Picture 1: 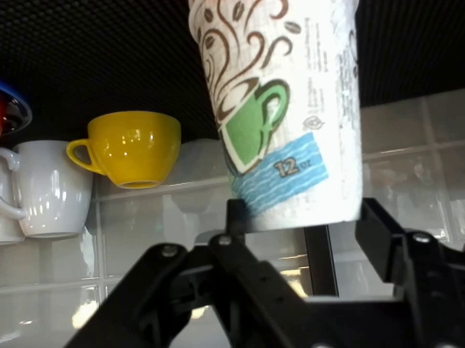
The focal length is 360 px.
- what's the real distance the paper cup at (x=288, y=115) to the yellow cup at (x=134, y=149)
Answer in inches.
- Roughly 8.9 inches.
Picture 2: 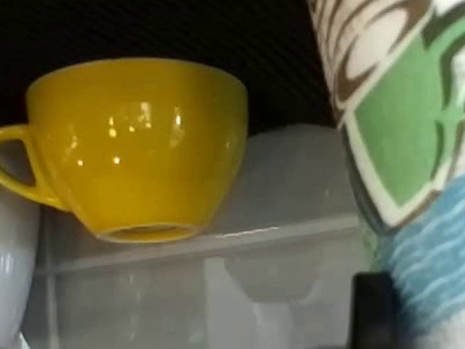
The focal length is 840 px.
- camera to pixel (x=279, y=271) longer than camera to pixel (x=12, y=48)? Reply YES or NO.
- YES
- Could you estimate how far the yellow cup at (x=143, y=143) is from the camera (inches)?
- 13.7 inches.
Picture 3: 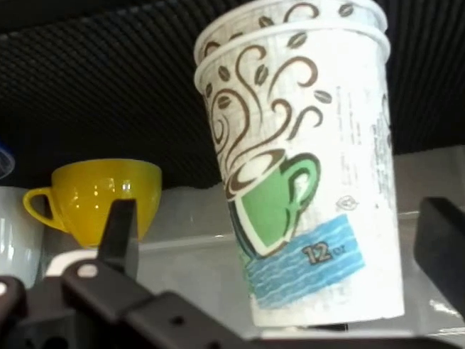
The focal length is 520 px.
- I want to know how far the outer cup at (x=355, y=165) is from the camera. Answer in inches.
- Somewhere near 8.0 inches.
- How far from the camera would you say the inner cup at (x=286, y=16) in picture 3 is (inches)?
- Looks like 8.0 inches.
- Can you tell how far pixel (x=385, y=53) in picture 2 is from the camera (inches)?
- Close to 5.8 inches.
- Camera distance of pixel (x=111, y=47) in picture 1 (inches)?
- Roughly 8.8 inches.
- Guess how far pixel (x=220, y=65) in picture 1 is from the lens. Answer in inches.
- 5.9 inches from the camera.
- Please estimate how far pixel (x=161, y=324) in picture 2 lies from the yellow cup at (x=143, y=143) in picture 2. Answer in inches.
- 5.3 inches or so.
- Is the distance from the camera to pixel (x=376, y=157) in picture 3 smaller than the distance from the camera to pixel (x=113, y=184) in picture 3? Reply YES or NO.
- YES
